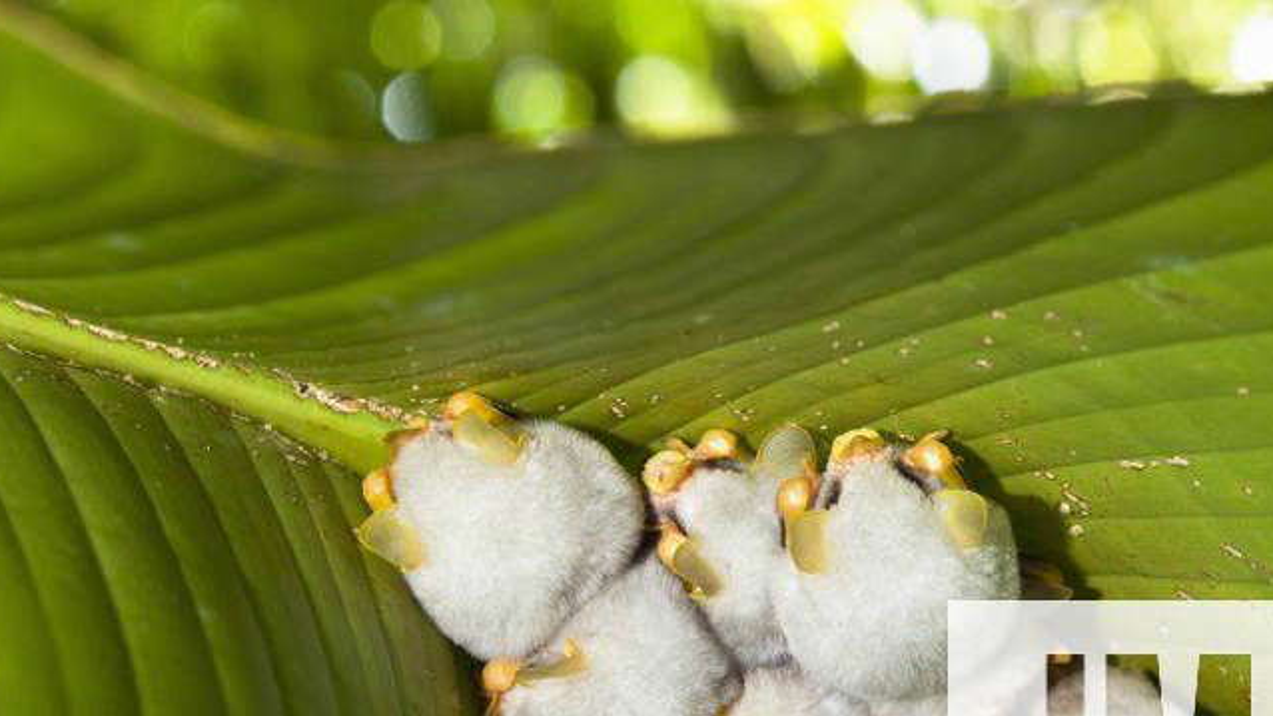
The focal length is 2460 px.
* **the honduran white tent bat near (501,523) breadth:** 0.028 m
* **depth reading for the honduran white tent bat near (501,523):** 0.293 m
